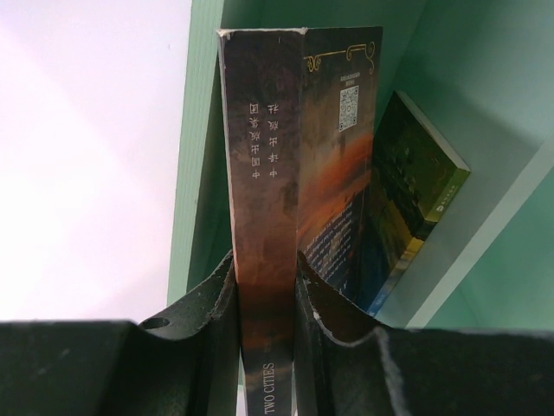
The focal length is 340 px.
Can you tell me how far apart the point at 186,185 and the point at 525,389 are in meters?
0.15

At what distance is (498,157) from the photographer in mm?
172

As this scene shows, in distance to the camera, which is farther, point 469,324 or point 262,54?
point 469,324

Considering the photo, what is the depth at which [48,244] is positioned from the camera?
22.07 inches

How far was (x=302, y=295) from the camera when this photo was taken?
0.325 feet

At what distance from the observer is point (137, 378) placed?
1.58 inches

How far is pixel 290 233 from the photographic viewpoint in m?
0.10

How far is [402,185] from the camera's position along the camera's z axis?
251mm

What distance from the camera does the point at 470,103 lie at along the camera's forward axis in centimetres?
20.4

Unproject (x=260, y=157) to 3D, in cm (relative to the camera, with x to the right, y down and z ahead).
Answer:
(-0.4, -1.4, 8.8)

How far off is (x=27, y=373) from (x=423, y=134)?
0.820 ft

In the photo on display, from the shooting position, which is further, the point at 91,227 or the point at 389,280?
the point at 91,227

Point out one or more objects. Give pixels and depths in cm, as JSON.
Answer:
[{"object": "leaning blue-landscape paperback", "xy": [415, 174], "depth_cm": 23.5}, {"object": "dark navy paperback", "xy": [267, 191], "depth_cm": 9.2}]

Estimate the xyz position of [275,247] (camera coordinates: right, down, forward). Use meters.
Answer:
(0.000, 0.011, 0.102)

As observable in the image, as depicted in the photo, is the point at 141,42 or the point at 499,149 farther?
the point at 141,42

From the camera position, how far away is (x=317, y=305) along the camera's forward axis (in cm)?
8.7

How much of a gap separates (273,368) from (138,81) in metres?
0.40

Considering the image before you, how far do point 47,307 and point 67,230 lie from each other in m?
0.21
